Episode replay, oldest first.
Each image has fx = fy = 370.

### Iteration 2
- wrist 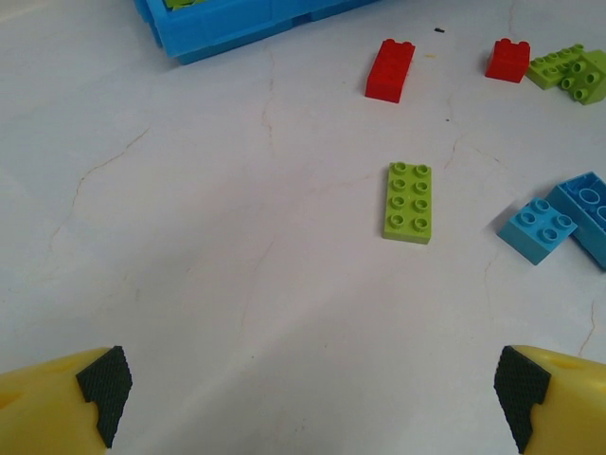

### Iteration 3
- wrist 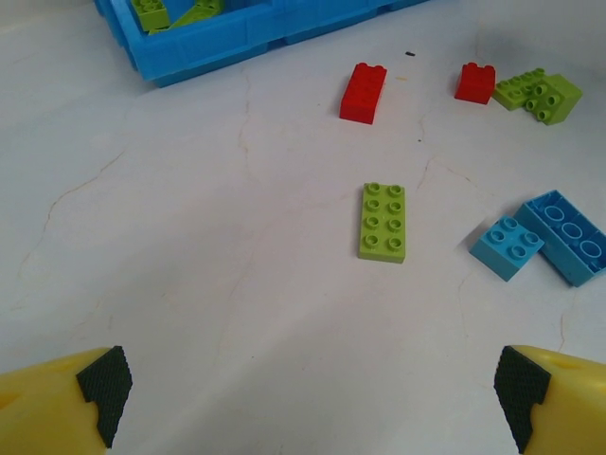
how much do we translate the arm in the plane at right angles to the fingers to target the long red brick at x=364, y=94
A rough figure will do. Right: 2 in and up: 1 in.
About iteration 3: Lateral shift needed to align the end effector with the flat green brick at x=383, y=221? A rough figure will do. Right: 2 in.
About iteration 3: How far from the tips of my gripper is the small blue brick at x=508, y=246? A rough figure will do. Approximately 8 in.
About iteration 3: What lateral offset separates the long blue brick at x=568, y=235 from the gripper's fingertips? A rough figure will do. Right: 7 in.
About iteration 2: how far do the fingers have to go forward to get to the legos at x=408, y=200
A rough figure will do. Approximately 7 in.
